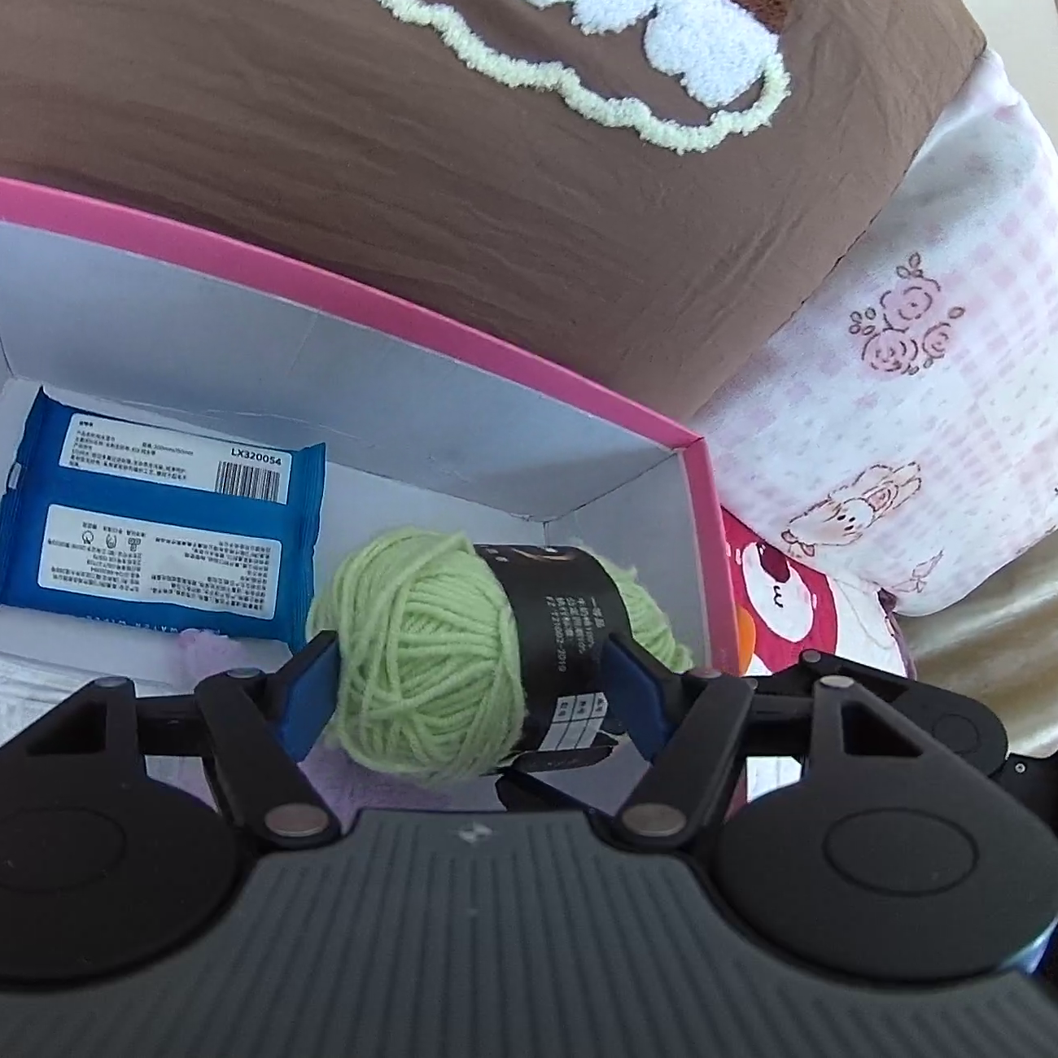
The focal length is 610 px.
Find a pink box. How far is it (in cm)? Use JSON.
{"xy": [142, 317], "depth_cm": 17.2}
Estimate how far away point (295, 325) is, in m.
0.182
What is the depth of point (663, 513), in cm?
25.3
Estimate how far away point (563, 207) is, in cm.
19.6
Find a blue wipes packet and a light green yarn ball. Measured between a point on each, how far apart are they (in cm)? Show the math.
Blue wipes packet: at (128, 523), depth ≈ 19.3 cm
Light green yarn ball: at (431, 696), depth ≈ 13.4 cm
Offset across the image ≈ 11.9 cm
Depth offset = 19.3 - 13.4 = 5.9 cm
Total distance = √(offset across the image² + depth offset²) = √(11.9² + 5.9²) = 13.3 cm
